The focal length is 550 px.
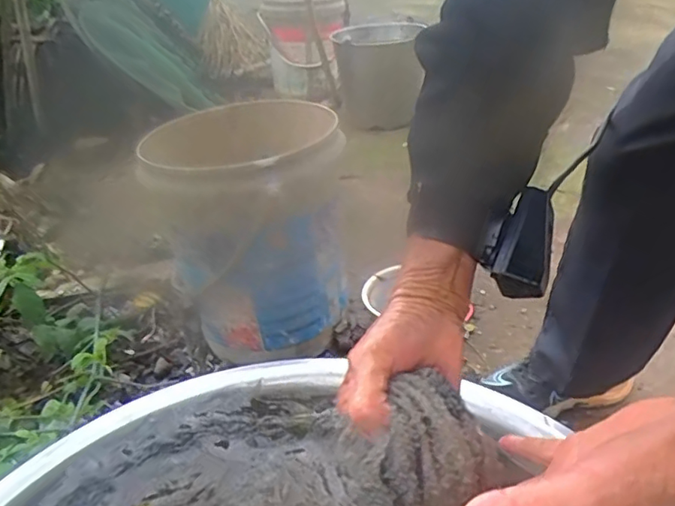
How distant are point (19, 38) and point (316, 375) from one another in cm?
176.1

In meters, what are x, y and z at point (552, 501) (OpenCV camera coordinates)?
(0.091, 0.105, 0.231)

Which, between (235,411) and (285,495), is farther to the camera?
(235,411)

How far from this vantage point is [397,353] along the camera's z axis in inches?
12.15

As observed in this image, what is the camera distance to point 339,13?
81.25 inches

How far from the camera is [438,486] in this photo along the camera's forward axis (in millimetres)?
278

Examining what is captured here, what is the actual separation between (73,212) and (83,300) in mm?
456

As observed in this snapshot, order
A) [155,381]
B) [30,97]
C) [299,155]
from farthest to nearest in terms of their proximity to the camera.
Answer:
[30,97], [155,381], [299,155]

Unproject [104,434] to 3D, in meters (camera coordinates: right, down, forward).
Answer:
(-0.238, 0.185, 0.559)

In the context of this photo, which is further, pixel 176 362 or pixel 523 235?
pixel 176 362

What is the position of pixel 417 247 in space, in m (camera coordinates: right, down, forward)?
(0.051, -0.004, 0.352)

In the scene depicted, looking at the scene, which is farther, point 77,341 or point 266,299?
point 77,341

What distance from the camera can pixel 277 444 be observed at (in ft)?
1.837

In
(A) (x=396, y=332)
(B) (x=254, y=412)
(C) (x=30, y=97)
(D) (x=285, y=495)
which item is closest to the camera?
(A) (x=396, y=332)

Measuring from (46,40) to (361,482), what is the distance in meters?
2.059

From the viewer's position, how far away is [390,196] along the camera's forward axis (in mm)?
1626

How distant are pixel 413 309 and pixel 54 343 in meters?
0.718

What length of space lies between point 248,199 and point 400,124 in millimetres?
1337

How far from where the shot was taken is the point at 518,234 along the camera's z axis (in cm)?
35.2

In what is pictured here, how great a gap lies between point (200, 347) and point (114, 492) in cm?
42.6

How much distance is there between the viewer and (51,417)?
0.708 m

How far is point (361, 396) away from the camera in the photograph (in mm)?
287

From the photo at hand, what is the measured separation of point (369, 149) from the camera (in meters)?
1.830
